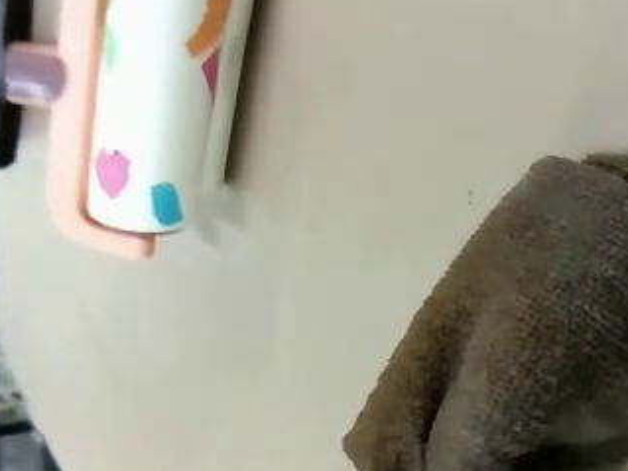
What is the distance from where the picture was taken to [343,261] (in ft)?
0.801

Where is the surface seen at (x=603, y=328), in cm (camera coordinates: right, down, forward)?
(5.2, 1.6, 12.3)

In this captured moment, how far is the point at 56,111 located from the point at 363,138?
0.135 m

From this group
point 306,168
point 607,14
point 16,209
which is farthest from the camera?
point 16,209

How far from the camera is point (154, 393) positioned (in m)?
0.384

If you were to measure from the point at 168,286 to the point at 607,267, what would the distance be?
267 mm

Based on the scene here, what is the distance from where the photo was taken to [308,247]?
0.261 m

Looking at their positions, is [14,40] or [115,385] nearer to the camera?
[14,40]

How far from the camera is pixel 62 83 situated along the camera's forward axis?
0.277m

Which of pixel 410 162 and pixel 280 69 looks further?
pixel 280 69

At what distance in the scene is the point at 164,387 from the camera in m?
0.374

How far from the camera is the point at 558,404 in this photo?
0.124 metres

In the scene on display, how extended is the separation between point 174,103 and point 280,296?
84 millimetres

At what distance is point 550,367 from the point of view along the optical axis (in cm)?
12.4

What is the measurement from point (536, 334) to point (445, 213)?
0.083 metres

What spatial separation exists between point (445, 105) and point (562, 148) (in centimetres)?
4.2

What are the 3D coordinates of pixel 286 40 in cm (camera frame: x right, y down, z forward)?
(-1.1, -7.3, 26.3)

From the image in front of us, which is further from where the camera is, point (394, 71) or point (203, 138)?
point (203, 138)

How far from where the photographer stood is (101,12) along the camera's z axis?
26.1cm

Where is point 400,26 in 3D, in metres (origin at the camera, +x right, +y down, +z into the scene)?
(0.025, -0.065, 0.215)

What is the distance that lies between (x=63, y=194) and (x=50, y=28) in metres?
0.070

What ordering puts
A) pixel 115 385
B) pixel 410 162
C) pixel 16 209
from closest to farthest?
1. pixel 410 162
2. pixel 115 385
3. pixel 16 209

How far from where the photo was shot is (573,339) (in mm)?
123
